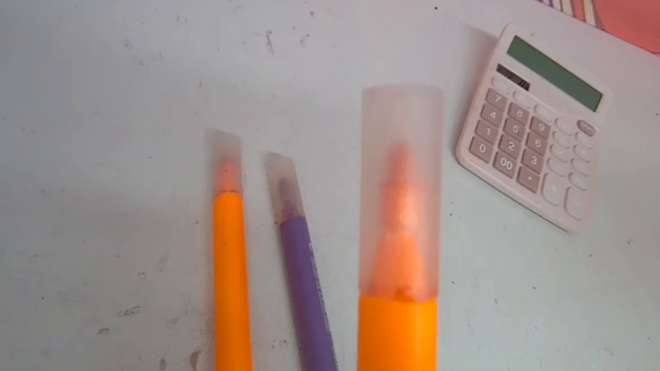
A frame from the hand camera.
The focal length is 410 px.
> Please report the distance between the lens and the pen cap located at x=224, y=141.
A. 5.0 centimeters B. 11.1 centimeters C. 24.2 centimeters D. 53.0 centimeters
C
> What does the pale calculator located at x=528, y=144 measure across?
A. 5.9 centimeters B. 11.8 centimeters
B
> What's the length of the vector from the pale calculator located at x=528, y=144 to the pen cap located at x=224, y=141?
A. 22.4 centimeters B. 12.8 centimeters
A
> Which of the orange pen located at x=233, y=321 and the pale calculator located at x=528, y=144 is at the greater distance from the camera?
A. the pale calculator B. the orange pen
A
